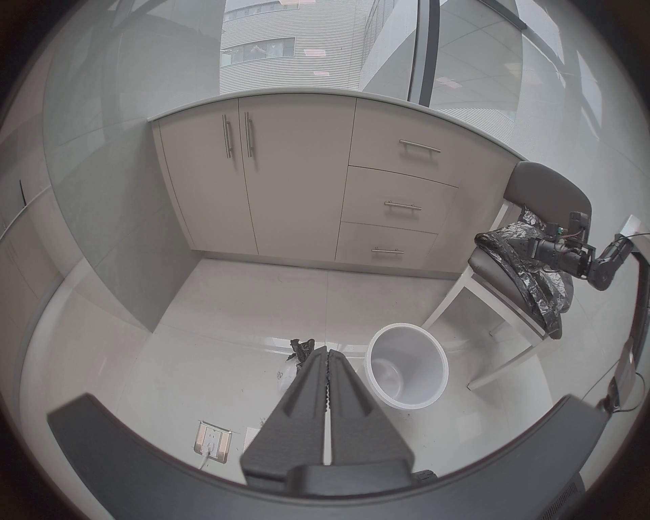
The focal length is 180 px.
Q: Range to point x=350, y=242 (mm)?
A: It's roughly 765 millimetres from the lens.
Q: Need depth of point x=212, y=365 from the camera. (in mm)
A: Close to 524 millimetres.
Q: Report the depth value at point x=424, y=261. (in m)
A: Somewhere near 0.819 metres.
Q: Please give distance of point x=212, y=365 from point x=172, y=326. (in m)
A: 0.293 metres
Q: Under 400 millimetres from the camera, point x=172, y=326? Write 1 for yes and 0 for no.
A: 0
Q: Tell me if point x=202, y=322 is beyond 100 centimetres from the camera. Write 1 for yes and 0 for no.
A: 0
